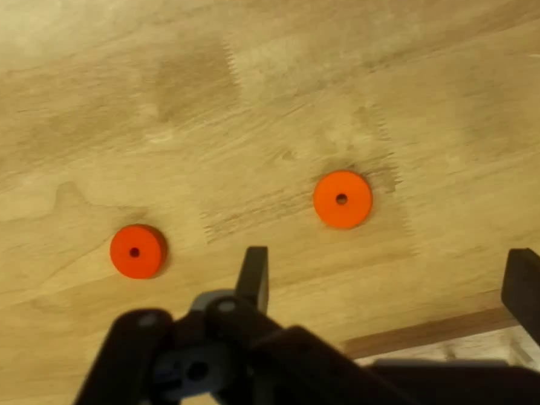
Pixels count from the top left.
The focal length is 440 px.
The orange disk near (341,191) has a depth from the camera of 28cm.
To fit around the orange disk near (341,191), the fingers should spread 4cm.
